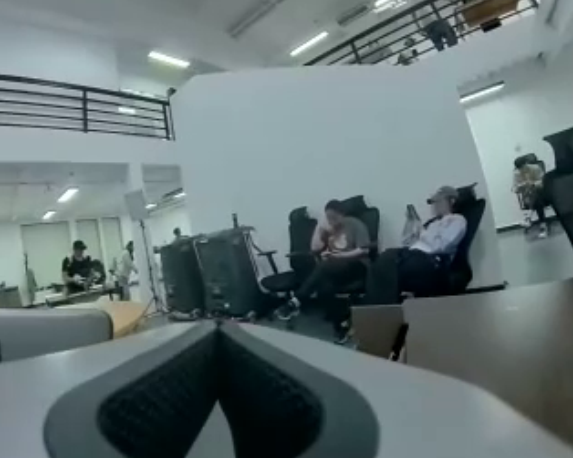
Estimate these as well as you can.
**Question:** What is the distance between the camera and the pen holder located at <378, 331> in m?
**Answer:** 0.44 m

**Question:** What is the distance between the camera and the surface at <270, 165> in m?
**Answer:** 3.31 m

**Question:** What is the distance between the camera and the surface at <79, 90> in m?
**Answer:** 3.16 m

**Question:** What is the distance between the camera and the surface at <265, 165> in m?
**Answer:** 3.36 m

**Question:** What is the distance between the camera and the surface at <154, 46> in m?
**Answer:** 4.57 m

